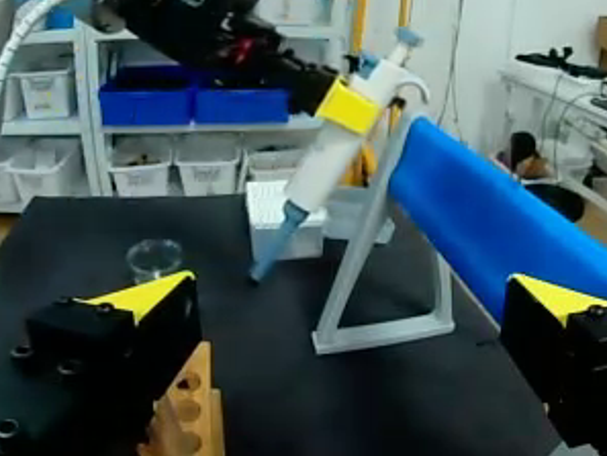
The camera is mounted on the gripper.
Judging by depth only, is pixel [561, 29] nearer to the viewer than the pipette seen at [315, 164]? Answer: no
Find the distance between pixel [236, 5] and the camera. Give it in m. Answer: Approximately 0.248 m.
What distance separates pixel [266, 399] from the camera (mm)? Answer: Roughly 413 mm from the viewpoint.
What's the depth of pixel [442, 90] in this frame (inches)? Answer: Somewhere near 97.6 in.
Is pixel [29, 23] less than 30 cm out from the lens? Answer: yes
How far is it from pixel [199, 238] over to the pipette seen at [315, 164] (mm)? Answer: Just about 404 mm.
